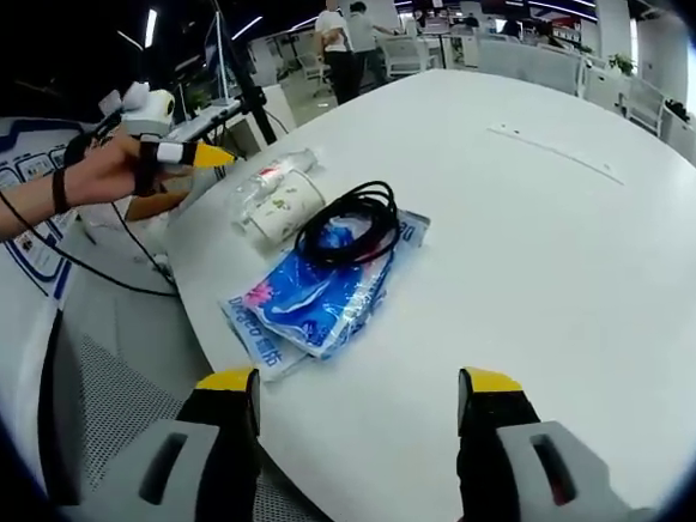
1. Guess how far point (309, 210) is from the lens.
29.5 centimeters
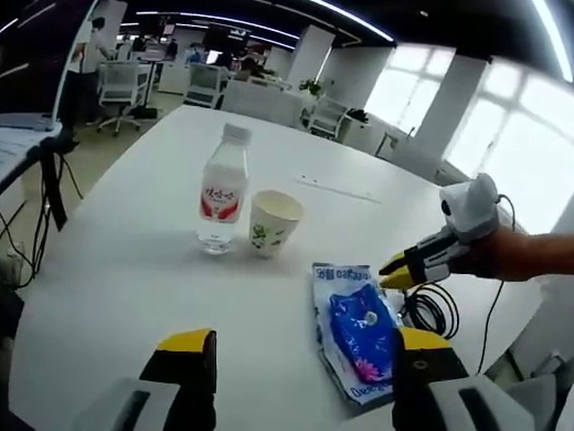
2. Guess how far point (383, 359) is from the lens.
22.3 centimeters
